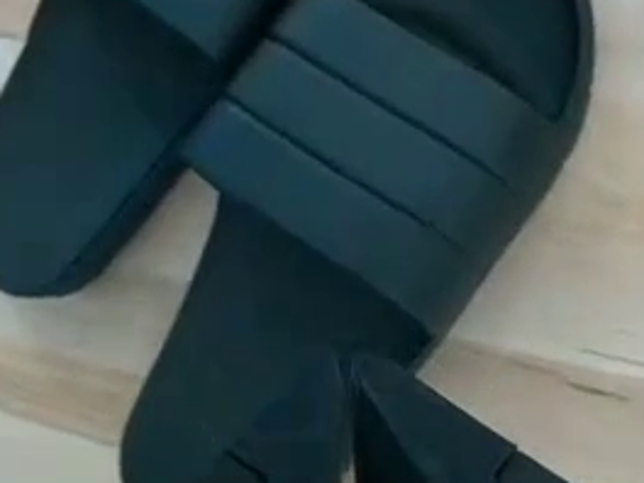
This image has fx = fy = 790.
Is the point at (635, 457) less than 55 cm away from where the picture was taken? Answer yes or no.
Yes

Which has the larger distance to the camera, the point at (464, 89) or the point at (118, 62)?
The point at (118, 62)

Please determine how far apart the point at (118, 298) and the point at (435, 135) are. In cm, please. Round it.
17 cm

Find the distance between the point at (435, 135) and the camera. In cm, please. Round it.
24 cm

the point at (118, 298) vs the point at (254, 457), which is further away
The point at (118, 298)

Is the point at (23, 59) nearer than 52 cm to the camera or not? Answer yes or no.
Yes

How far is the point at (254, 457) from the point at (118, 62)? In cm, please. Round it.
25 cm

